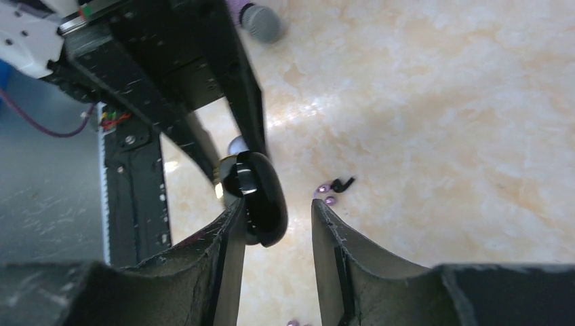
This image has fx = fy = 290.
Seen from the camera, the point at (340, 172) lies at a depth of 38.1 centimetres.
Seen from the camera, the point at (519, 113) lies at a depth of 32.8 centimetres.
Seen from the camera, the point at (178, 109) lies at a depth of 16.1 centimetres.
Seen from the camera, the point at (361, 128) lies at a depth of 38.3 centimetres.
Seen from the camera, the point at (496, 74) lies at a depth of 34.3 centimetres.
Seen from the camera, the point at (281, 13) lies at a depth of 45.7 centimetres.
